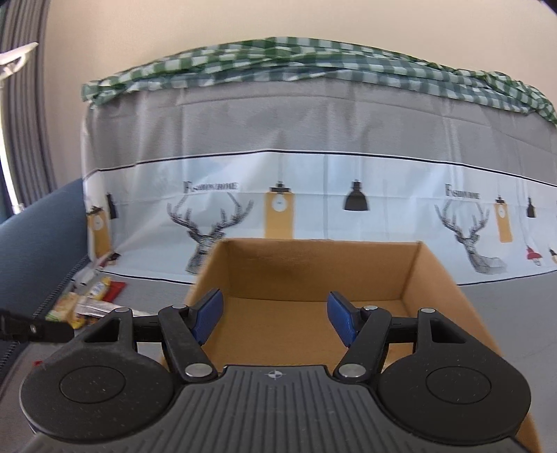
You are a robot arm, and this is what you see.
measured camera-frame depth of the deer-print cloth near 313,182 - 539 millimetres
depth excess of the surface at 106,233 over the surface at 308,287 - 142 millimetres
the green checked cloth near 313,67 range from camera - 479 millimetres
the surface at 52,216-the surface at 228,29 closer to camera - the surface at 52,216
